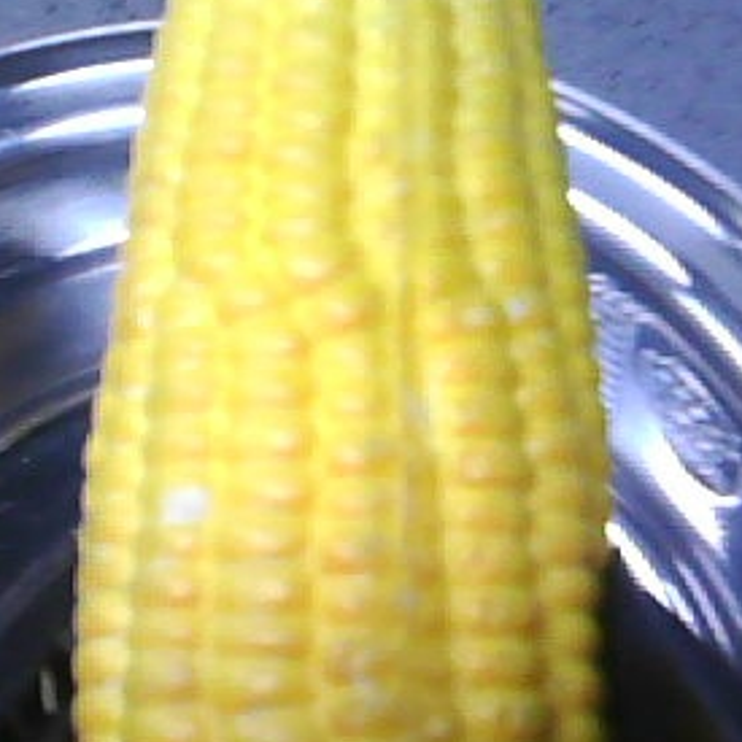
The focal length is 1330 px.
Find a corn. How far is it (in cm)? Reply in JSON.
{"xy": [341, 692], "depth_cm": 8.4}
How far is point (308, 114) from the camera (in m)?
0.101
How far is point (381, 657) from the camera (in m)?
0.085
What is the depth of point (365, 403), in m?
0.091
